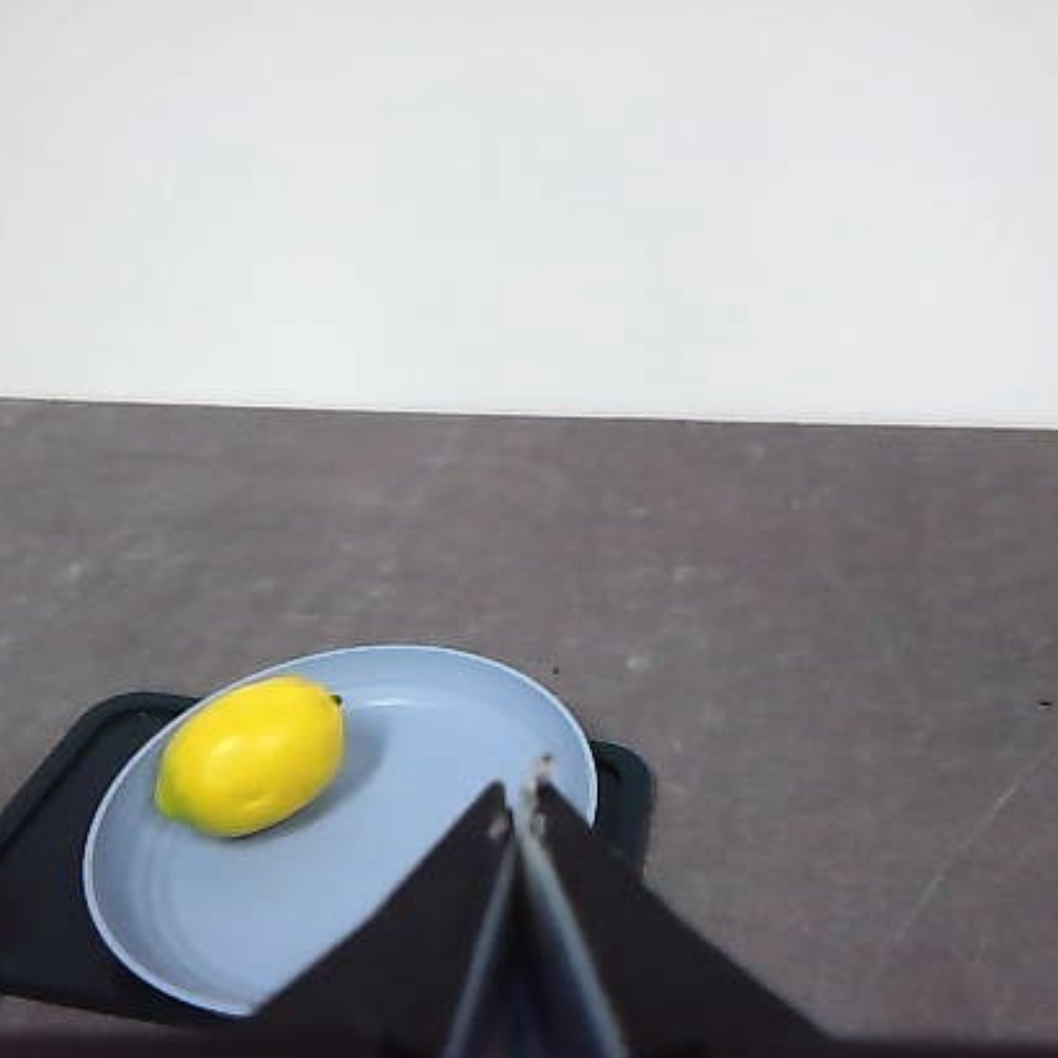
left or right: which way does the yellow lemon go to reach the light blue plate at (x=423, y=745)? right
To reach the light blue plate at (x=423, y=745), which way would the black tray at (x=24, y=863) need to slide across the image, right or left? right
Estimate the width of the yellow lemon: is it above 3 centimeters? Yes.
